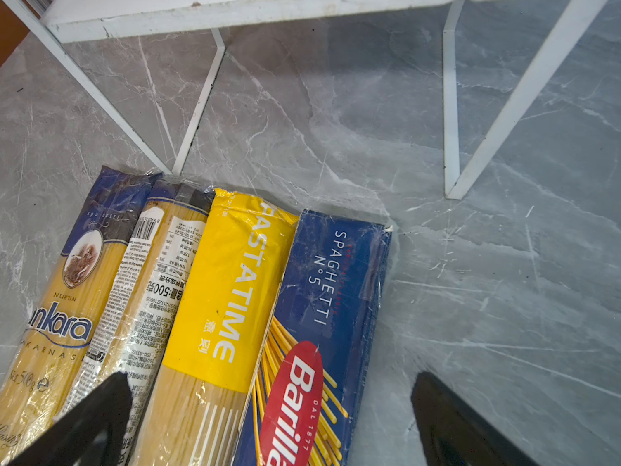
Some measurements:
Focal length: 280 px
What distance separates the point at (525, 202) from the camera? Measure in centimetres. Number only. 25.1
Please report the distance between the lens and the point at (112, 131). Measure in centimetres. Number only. 34.5
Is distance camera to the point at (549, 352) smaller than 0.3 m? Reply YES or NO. YES.
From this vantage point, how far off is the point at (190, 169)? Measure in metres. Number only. 0.305
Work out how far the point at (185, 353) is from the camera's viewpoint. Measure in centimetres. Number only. 20.2
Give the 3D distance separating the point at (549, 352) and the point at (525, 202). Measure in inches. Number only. 4.2
